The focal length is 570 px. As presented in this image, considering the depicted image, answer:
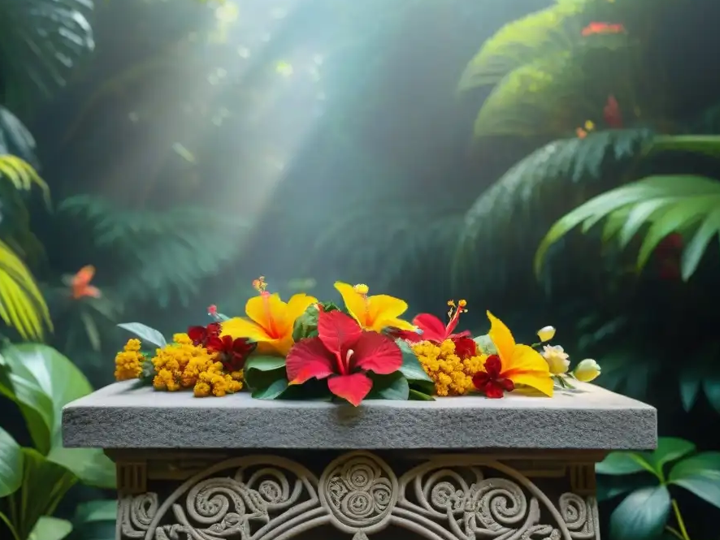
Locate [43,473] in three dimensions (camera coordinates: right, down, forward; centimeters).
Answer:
(-61, 40, 111)

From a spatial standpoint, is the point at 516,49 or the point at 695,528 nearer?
the point at 695,528

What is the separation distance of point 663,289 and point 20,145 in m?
1.70

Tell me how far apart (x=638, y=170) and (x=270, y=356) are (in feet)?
3.88

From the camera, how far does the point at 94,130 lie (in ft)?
6.95

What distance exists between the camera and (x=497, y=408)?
23.0 inches

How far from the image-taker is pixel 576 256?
1.57 metres

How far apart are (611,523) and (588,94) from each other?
1124 mm

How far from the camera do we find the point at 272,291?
221cm

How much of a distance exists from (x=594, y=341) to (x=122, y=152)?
5.82 ft

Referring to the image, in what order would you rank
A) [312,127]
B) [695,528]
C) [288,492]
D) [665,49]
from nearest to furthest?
[288,492] < [695,528] < [665,49] < [312,127]

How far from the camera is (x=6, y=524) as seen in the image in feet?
4.07

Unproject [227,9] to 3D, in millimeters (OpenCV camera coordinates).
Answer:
(-546, -1078, 2329)

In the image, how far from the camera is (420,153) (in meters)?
2.19

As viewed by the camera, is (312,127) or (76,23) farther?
(312,127)

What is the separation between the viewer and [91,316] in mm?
1858

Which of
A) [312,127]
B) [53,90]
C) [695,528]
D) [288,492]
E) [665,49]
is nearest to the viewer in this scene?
[288,492]

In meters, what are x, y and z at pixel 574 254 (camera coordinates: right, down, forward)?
(0.59, -0.04, 1.58)

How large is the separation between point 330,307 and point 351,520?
236mm

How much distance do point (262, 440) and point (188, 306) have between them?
1.62 m

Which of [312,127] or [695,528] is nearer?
[695,528]

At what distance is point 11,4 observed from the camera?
5.14 ft

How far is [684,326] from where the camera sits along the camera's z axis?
1.27 m
